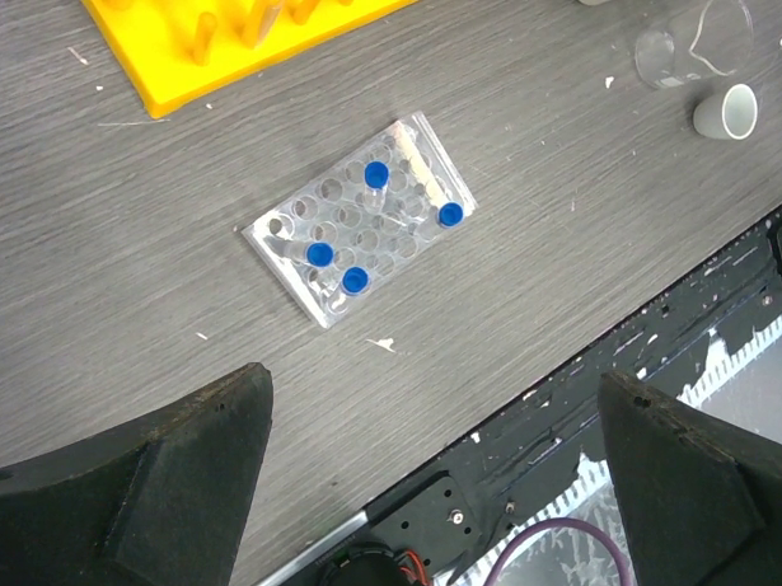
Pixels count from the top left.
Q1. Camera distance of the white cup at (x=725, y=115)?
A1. Somewhere near 46.1cm.

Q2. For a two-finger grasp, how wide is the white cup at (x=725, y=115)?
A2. The white cup at (x=725, y=115): about 5.2cm.

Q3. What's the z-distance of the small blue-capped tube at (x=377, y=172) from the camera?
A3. I'd say 29.3cm.

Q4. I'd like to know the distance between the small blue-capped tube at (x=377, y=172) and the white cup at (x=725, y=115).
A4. That's roughly 33.4cm.

